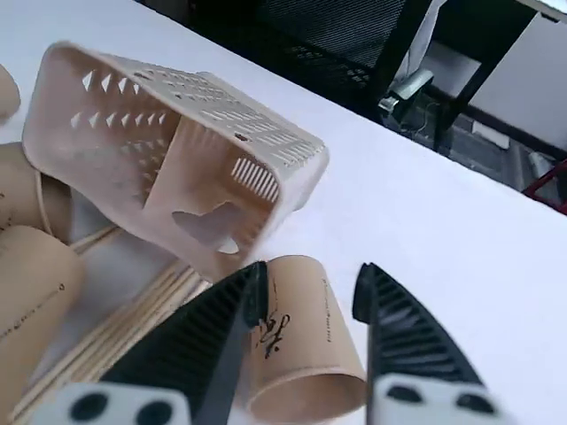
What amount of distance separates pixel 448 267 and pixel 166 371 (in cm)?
32.1

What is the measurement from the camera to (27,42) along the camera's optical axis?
1.218 ft

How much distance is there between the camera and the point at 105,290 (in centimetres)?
25.9

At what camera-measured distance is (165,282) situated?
276mm

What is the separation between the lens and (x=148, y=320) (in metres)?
0.258

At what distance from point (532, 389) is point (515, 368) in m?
0.019

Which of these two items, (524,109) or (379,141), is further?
(524,109)

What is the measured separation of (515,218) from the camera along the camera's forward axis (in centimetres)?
42.0

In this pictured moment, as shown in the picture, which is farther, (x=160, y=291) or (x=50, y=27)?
(x=50, y=27)

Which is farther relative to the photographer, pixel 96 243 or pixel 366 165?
pixel 366 165

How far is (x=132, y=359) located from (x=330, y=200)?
11.47 inches

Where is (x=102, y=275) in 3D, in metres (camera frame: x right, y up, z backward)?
(-0.125, -0.041, -0.264)

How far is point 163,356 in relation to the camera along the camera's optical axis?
8.7 centimetres

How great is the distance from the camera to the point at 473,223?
0.396 metres

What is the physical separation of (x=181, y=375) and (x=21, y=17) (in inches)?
17.73

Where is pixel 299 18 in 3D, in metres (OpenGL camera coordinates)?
(0.015, 0.386, -0.795)

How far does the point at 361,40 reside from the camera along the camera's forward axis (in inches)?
31.11

